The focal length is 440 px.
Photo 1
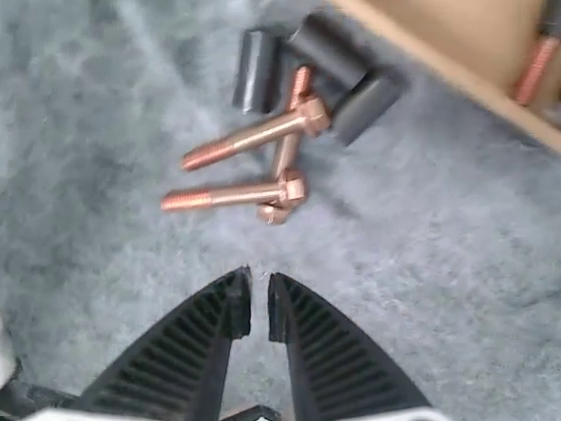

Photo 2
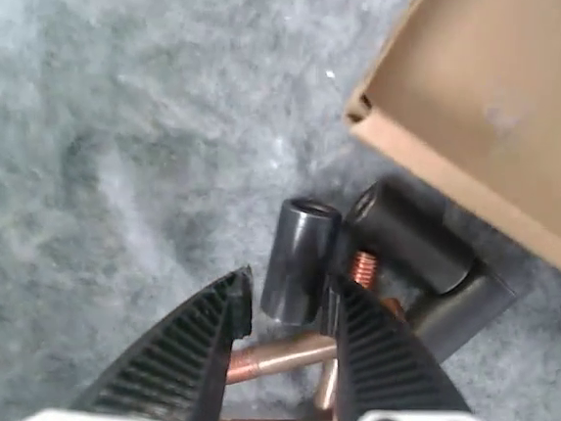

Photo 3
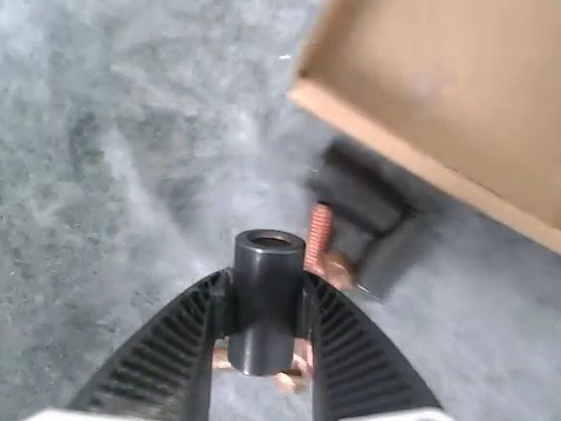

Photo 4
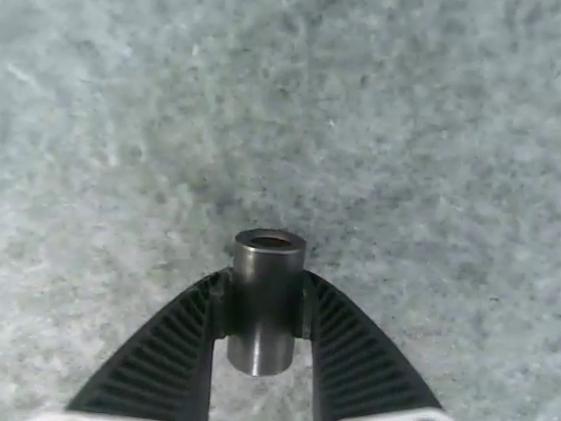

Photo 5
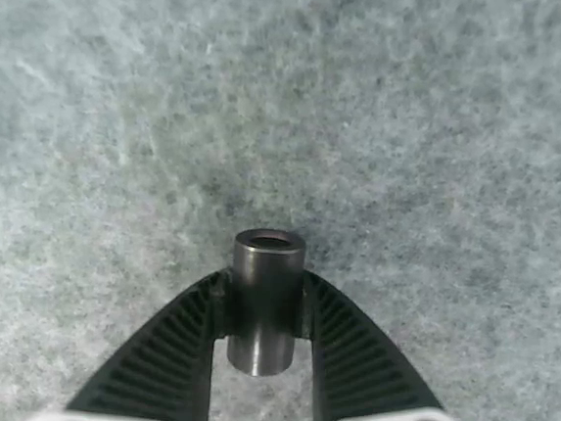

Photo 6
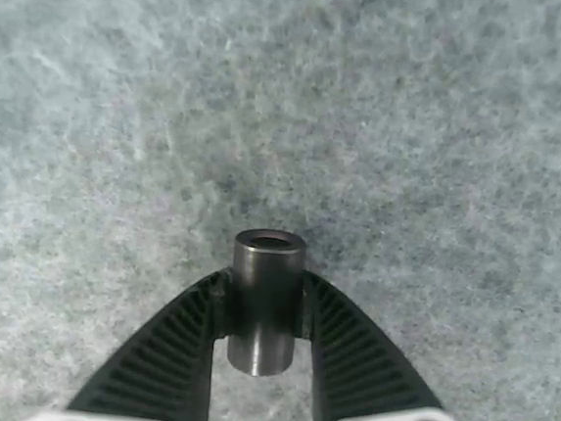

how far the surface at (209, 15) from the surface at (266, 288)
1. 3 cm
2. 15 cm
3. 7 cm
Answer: 3
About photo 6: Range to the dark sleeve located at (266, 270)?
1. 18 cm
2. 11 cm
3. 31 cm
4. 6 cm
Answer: 2
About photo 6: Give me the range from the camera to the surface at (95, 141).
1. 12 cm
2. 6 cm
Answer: 1
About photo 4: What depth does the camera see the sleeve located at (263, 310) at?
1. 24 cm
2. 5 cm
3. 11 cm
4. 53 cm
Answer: 3
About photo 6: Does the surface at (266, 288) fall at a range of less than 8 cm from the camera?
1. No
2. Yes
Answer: 1
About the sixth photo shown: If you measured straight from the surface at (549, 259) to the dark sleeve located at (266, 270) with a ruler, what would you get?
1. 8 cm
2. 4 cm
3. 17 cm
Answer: 1
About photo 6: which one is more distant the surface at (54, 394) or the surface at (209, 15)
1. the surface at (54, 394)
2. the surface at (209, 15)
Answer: 1
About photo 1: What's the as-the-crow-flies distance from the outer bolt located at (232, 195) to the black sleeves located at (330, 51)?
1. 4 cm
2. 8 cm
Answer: 2
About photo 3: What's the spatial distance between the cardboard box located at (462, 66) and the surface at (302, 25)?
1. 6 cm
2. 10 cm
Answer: 1
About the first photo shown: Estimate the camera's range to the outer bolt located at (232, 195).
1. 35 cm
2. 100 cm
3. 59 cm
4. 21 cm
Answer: 4
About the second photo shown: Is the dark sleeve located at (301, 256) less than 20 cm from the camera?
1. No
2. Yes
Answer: 2
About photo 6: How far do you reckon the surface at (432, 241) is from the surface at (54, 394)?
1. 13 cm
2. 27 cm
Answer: 1
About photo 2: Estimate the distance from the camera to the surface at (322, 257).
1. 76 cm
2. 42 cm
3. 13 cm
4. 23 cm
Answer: 3
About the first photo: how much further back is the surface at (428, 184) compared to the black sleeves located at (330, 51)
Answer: 3 cm
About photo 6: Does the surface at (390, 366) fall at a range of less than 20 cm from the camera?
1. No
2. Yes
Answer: 2
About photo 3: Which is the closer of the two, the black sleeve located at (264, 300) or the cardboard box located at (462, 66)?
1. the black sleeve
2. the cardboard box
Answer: 1
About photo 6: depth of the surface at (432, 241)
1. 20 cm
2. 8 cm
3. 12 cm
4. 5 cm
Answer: 3
